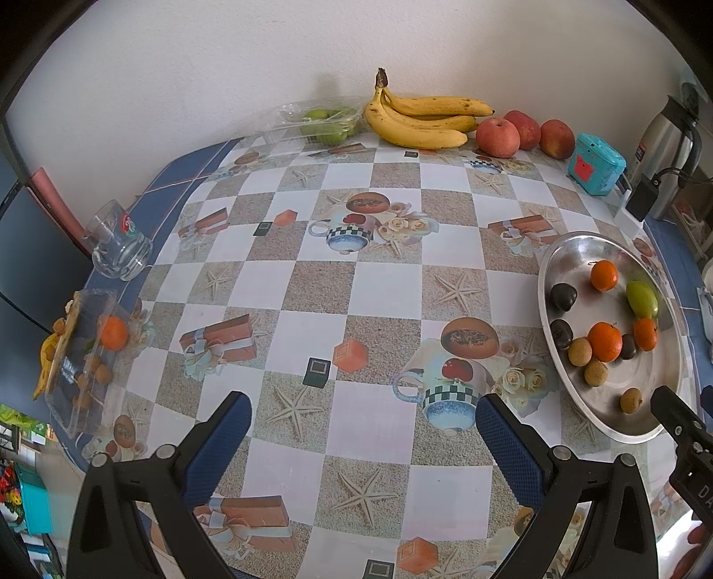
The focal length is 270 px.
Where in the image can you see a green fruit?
(642,299)

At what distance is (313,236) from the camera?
30.2 cm

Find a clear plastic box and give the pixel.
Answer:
(85, 361)

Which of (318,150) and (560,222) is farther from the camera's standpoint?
(318,150)

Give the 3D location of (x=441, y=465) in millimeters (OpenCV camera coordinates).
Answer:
(61, 116, 180)

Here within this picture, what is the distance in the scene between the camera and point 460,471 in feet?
0.573

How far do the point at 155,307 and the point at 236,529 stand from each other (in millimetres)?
284

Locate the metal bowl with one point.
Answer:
(603, 401)

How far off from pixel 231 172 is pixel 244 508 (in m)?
0.501

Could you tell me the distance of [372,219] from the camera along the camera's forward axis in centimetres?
30.5

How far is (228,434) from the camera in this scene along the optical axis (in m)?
0.084

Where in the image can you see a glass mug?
(119, 244)

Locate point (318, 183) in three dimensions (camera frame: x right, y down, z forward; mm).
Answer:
(-60, -182, 349)

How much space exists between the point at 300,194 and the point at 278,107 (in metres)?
0.304

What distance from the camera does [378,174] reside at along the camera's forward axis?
0.343 meters

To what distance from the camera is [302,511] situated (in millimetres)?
171

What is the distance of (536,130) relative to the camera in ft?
1.065

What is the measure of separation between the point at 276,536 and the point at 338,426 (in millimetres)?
113

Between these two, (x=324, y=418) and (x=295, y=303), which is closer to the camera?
(x=324, y=418)

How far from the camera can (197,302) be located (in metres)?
0.279
